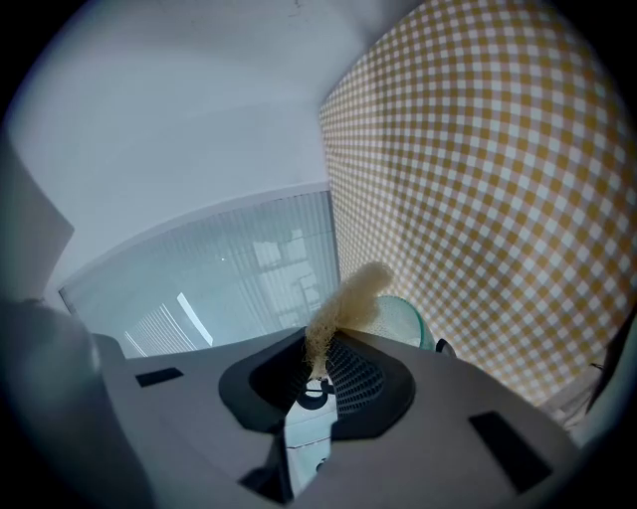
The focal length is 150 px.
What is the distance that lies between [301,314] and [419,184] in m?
0.619

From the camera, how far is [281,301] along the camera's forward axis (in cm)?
57.0

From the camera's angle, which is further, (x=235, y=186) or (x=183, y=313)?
(x=183, y=313)

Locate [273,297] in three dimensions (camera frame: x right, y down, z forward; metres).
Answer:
(-0.177, 0.167, 0.552)

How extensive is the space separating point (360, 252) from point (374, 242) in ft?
0.244

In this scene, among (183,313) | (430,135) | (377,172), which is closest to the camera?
(430,135)

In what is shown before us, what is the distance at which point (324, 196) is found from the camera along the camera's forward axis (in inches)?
18.77

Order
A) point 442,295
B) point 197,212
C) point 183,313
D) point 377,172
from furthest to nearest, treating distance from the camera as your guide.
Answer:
point 183,313 → point 197,212 → point 377,172 → point 442,295

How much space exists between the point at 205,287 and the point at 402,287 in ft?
1.926

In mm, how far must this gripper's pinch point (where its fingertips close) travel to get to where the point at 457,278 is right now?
195

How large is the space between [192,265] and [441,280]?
631 mm

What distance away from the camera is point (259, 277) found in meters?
0.504

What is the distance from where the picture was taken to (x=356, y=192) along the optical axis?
1.061ft

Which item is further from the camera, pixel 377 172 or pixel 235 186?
pixel 235 186

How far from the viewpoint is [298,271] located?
0.548 meters

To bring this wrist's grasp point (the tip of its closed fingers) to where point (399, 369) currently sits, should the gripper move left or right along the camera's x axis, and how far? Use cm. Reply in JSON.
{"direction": "right", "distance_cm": 4.0}

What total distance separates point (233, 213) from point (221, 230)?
64 mm

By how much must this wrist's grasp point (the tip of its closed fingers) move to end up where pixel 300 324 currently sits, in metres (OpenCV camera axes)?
(-0.081, 0.269, 0.540)

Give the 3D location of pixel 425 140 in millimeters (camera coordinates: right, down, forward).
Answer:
(133, -143, 139)

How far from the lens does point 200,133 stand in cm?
27.5

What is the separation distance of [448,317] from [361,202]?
274 mm

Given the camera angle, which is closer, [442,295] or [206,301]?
[442,295]

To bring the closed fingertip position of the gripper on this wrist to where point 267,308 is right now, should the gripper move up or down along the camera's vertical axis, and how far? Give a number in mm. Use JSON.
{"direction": "down", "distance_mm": 163}

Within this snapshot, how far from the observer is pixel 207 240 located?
1.307 ft

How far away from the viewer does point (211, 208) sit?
0.366 m

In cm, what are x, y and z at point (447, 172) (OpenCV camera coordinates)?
(14.9, -9.6, 13.1)

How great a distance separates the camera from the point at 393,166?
20.4 cm
